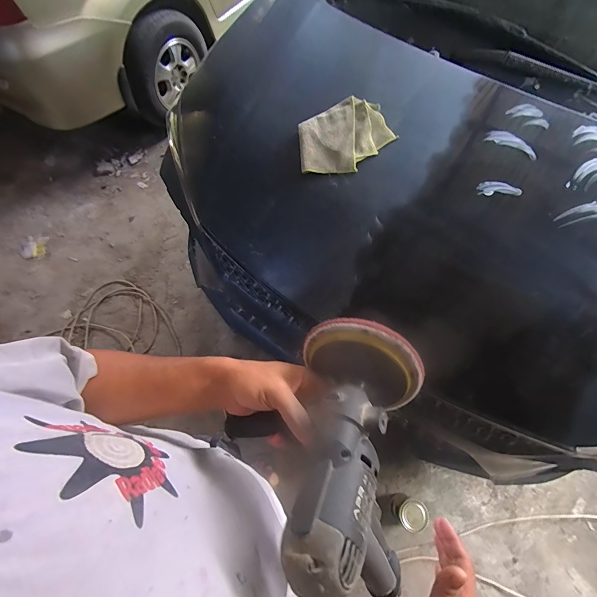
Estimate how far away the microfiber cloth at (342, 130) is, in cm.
73.1
